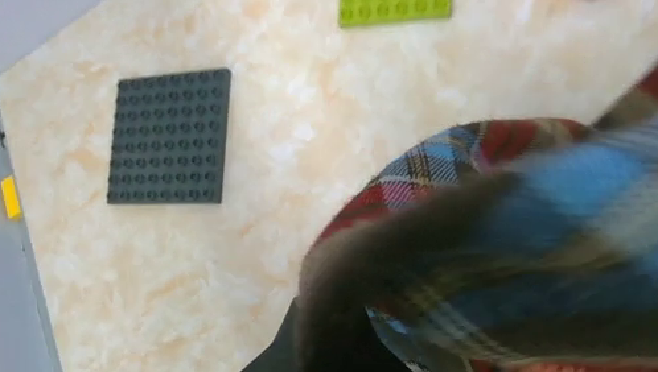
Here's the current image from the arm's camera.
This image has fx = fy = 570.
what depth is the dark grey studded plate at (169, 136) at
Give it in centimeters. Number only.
55.4
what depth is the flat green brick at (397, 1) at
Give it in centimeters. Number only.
48.9
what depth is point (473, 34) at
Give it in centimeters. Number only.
46.9
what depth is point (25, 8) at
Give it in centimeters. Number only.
60.8
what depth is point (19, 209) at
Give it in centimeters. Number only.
66.9
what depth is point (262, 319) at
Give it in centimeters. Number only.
49.2
